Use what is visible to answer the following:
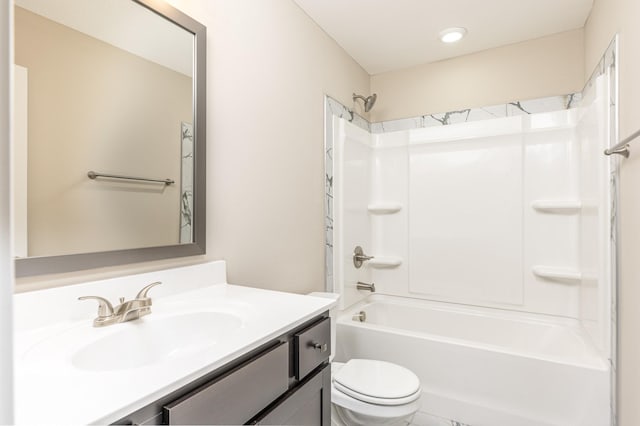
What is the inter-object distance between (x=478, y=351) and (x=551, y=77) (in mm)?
1914

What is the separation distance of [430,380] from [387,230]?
1234 mm

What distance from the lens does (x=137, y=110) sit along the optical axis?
1.16 m

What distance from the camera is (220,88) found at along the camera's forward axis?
1451 mm

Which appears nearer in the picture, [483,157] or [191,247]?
[191,247]

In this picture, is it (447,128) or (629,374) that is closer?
(629,374)

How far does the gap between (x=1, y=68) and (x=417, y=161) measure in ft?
8.77

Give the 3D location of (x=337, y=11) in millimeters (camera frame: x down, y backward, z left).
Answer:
(-1222, -2035, -106)

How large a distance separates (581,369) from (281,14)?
2363mm

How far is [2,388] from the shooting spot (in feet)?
0.94

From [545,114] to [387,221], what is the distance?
1.34 m

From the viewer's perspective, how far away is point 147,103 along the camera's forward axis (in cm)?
119

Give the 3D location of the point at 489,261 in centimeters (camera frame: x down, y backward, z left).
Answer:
(36, -246, -125)

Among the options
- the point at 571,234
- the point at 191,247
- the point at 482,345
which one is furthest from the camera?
the point at 571,234

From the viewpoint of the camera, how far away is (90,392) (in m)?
0.57

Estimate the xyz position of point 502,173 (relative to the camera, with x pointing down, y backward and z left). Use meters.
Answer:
(-0.29, -2.43, -1.32)

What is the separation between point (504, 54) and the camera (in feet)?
8.08

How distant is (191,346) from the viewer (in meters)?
1.06

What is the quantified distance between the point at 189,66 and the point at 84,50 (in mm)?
368

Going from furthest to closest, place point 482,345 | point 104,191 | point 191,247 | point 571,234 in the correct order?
point 571,234, point 482,345, point 191,247, point 104,191

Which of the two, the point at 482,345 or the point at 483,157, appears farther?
the point at 483,157

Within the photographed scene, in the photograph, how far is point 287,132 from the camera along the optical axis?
1880mm

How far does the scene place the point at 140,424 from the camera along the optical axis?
1.90 ft
